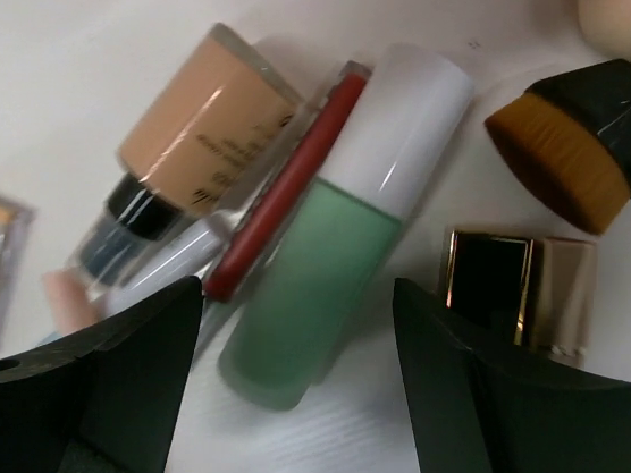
The distance between the lens and the brush at [587, 141] is 121 mm.
Of the two, the gold-and-black lipstick at [513, 281] and the red lip pencil at [286, 186], the farther is the red lip pencil.
The distance between the camera and the tan bottle at [195, 118] comes out to 132 mm.
The direct distance between the mint tube at [331, 287] and the brush at [587, 141] works out to 82 mm.
As far as I can tell, the point at [62, 127] is 176 mm from the camera.
The image puts the mint tube at [331, 287] at a depth of 134 mm.
